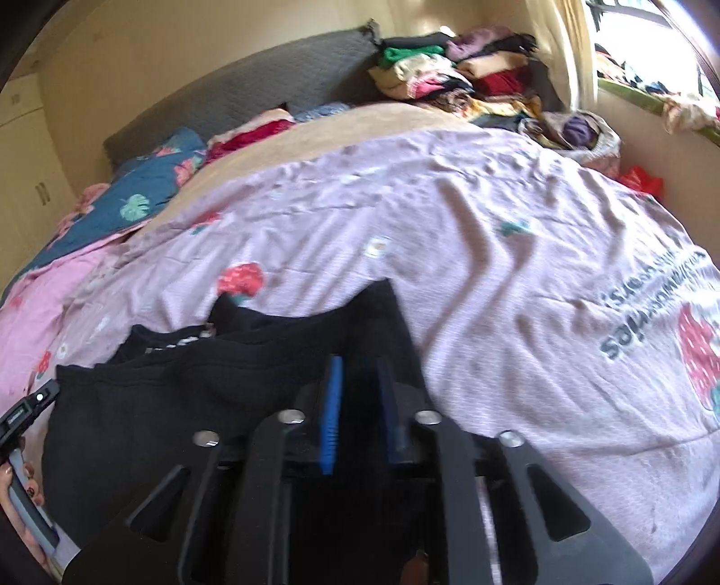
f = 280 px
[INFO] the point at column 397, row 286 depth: 21.6 cm
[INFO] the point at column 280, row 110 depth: 136.6 cm
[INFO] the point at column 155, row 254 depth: 39.4 cm
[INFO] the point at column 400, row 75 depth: 105.7 cm
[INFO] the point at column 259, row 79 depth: 128.5 cm
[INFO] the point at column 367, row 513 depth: 9.0 cm
